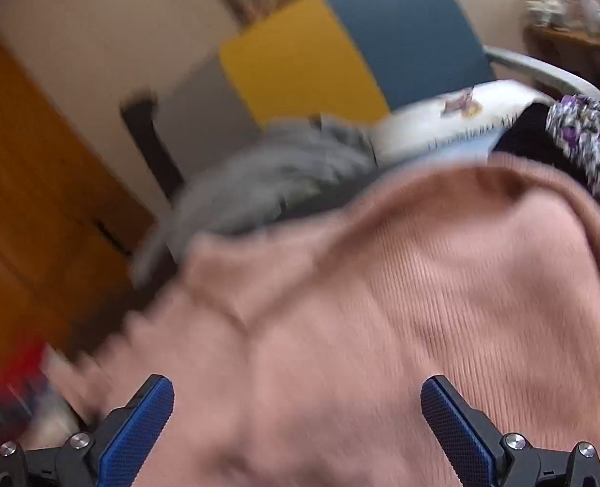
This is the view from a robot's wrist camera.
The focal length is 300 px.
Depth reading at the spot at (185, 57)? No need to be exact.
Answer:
0.95 m.
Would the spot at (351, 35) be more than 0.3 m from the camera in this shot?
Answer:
Yes.
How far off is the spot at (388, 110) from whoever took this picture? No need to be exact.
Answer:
0.79 m.
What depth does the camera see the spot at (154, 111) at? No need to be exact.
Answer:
0.93 m.
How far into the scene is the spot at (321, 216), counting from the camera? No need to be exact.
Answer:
0.38 m.
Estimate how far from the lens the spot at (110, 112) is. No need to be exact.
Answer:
1.09 m.
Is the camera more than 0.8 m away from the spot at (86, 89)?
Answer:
Yes.
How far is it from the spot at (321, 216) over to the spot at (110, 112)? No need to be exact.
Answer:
1.28 m.
